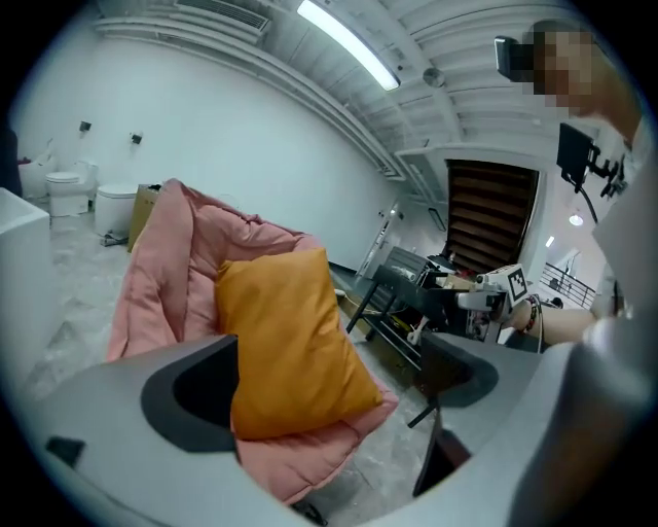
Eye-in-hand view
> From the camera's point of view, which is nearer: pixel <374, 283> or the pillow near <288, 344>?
pillow near <288, 344>
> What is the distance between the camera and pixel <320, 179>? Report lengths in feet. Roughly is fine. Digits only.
8
